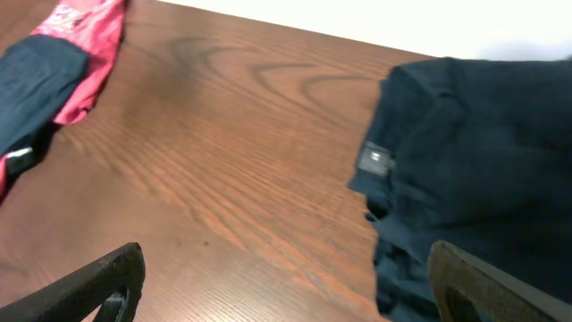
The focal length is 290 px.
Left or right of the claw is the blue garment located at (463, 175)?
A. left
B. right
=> B
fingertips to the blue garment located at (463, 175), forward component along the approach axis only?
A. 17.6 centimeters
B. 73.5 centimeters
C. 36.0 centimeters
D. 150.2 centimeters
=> A
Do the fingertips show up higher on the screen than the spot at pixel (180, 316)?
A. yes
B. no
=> A
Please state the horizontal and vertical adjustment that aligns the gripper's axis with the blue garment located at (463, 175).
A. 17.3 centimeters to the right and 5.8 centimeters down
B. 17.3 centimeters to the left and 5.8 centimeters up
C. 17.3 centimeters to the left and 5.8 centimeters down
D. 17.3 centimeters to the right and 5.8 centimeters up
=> A
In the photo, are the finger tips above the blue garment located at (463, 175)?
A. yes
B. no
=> B
